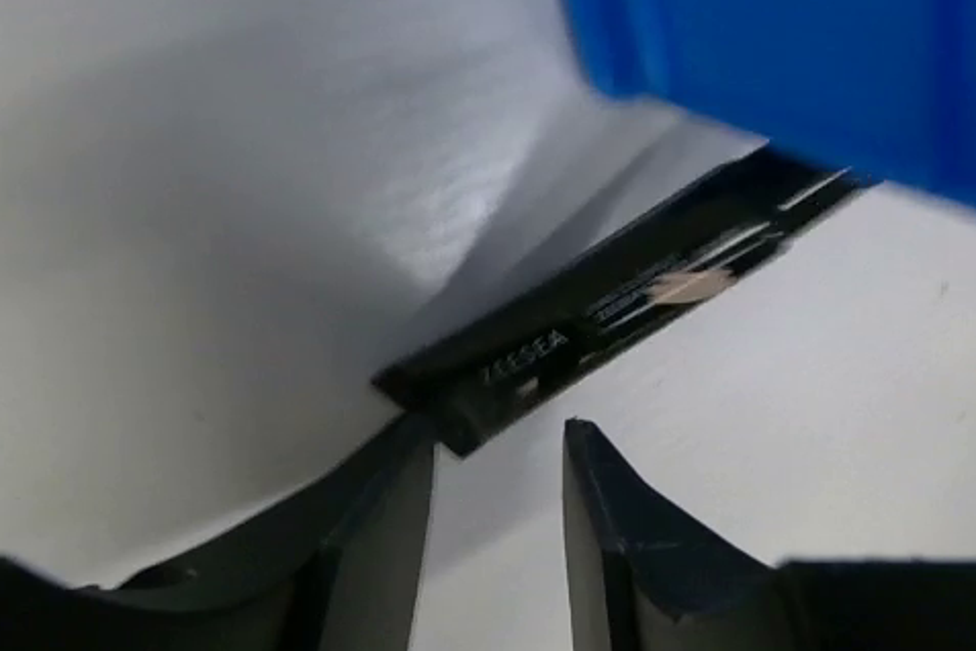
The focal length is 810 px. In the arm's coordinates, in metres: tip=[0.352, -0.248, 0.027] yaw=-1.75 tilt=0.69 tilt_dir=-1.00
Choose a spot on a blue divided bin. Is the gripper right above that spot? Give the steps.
Blue divided bin: pixel (944, 19)
Going straight down, the gripper lands at: (468, 411)
Gap right in the image ≈ 0.012 m
Gap up in the image ≈ 0.074 m
Image right, in the arm's axes = (cos(yaw), sin(yaw)) = (cos(-1.75), sin(-1.75)) = (-0.178, -0.984)
Image up, in the arm's axes = (-sin(yaw), cos(yaw)) = (0.984, -0.178)
Move = gap right × image right + gap up × image up = 0.012 × (-0.178, -0.984) + 0.074 × (0.984, -0.178) = (0.071, -0.025) m
Goal = tip + move = (0.352, -0.248) + (0.071, -0.025) = (0.423, -0.273) m
Length of the move = √(0.071² + (-0.025)²) = 0.075 m
Lined up (within 0.02 m)? 0.075 ≥ 0.02, so no
